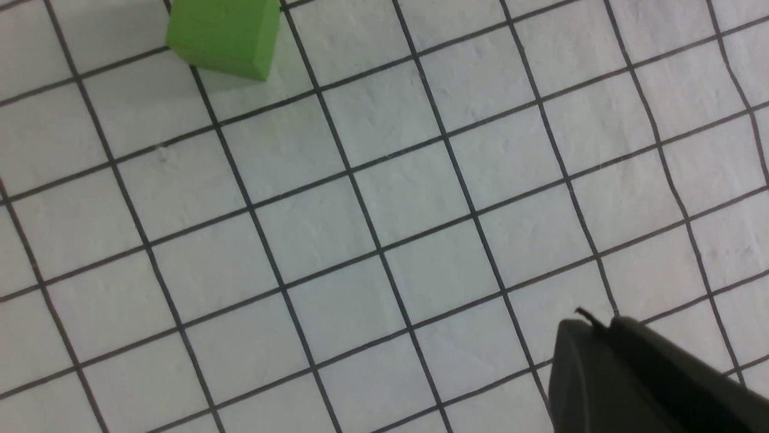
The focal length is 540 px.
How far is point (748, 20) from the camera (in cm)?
27.5
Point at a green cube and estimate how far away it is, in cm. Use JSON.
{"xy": [226, 36], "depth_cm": 21.2}
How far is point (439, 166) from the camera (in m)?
0.256
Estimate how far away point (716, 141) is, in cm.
27.1
